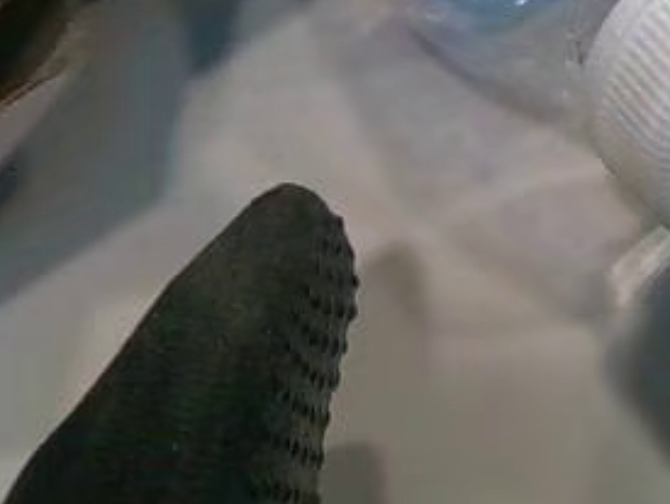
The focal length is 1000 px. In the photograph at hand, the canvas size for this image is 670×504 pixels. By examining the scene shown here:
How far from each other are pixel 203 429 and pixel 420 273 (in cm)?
6.2

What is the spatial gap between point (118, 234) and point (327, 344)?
0.064 metres

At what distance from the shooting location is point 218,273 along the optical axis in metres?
0.086

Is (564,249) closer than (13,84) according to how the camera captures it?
Yes

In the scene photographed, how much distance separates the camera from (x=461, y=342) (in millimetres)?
117

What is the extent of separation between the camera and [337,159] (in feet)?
0.492

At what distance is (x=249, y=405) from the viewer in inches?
2.89

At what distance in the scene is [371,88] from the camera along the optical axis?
15.8 cm

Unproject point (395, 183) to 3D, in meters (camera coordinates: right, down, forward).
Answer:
(0.009, -0.010, 0.141)

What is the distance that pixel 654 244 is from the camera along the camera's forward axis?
0.116 m

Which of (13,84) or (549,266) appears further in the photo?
(13,84)

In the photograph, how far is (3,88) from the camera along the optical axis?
0.155 meters

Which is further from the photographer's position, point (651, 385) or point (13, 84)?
point (13, 84)

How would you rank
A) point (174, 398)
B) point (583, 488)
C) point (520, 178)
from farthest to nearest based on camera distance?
point (520, 178)
point (583, 488)
point (174, 398)

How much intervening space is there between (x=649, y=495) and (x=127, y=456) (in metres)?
0.053

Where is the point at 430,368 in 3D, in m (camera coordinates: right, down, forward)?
(0.011, 0.013, 0.116)

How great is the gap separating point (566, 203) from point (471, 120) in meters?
0.024

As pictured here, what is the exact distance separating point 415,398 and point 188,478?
5.1 centimetres

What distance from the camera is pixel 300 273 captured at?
0.294 ft

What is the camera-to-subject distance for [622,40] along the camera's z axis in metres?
0.089

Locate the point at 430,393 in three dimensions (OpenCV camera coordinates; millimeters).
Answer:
(11, 16, 114)

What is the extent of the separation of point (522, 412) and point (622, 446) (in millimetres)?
12

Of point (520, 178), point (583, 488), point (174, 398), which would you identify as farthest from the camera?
point (520, 178)
